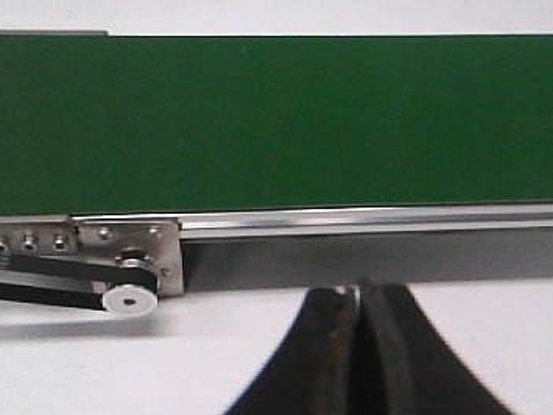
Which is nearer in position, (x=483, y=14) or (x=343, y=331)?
(x=343, y=331)

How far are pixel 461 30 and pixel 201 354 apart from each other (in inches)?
13.91

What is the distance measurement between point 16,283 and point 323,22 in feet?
1.088

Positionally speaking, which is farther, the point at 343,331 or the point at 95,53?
the point at 95,53

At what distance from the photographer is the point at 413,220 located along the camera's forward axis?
408mm

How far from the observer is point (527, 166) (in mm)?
420

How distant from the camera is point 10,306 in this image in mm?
448

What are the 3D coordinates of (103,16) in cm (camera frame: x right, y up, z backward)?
(-13.8, 15.3, -62.3)

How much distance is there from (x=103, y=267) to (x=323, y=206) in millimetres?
116

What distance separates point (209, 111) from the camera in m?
0.450

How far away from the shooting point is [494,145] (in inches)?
16.96

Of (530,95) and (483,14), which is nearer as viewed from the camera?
(530,95)

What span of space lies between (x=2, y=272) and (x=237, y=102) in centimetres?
15.6

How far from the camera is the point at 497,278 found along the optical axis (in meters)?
0.456

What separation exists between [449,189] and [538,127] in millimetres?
78

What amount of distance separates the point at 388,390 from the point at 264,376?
0.048 feet

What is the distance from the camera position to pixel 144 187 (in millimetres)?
412

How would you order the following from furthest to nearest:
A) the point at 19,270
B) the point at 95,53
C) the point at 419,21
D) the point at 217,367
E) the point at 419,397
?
the point at 419,21, the point at 95,53, the point at 217,367, the point at 19,270, the point at 419,397

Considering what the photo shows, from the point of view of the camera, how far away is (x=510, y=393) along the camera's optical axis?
40.7cm

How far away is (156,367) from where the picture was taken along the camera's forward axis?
0.421 metres

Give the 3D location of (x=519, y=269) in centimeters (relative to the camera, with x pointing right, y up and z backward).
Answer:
(14.9, -3.8, -46.0)

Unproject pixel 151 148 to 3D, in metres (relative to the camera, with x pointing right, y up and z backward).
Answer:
(-0.068, 0.033, -0.431)

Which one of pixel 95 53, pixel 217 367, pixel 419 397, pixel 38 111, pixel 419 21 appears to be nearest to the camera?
pixel 419 397
